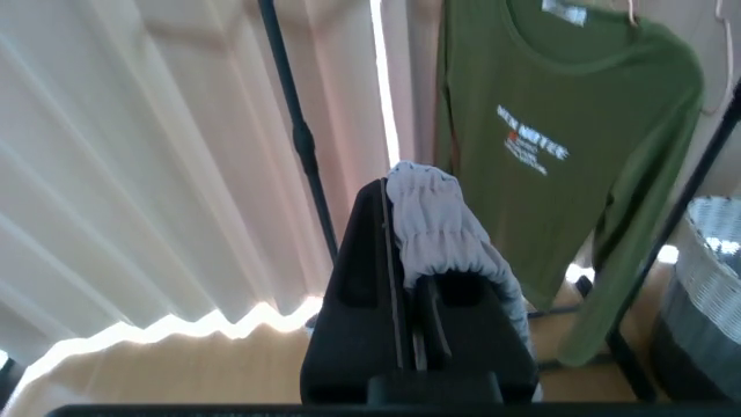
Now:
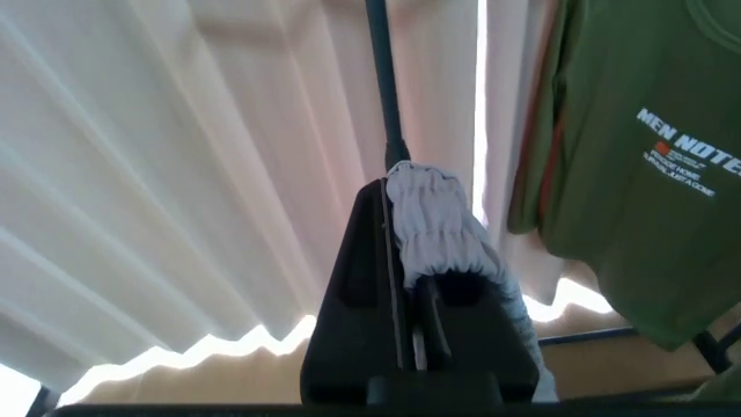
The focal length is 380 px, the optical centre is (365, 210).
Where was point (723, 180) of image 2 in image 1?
[549, 160]
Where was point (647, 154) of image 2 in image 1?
[506, 142]
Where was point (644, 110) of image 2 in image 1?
[499, 107]
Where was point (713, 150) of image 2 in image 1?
[539, 136]
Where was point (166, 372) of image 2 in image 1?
[129, 347]
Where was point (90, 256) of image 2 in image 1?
[59, 229]
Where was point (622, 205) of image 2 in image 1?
[499, 187]
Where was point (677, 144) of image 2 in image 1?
[519, 132]
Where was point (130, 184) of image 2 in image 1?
[95, 162]
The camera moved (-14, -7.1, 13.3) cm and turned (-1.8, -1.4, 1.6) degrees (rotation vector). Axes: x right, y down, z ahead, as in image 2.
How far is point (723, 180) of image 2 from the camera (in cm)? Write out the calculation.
In image 1: (549, 160)
Lens distortion: too large to triangulate
Depth by eye ≈ 46.7 cm
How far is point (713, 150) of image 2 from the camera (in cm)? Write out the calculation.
In image 1: (539, 136)
Lens distortion: too large to triangulate
Depth by eye ≈ 45.7 cm
